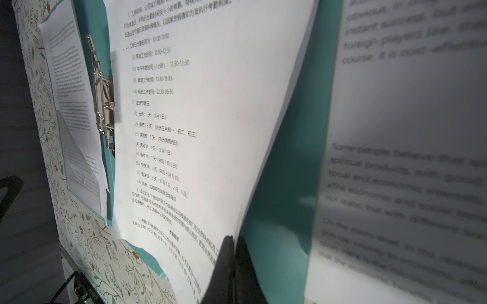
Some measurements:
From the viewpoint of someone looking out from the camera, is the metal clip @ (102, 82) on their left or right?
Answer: left
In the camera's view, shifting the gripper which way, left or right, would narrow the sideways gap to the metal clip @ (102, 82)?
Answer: left
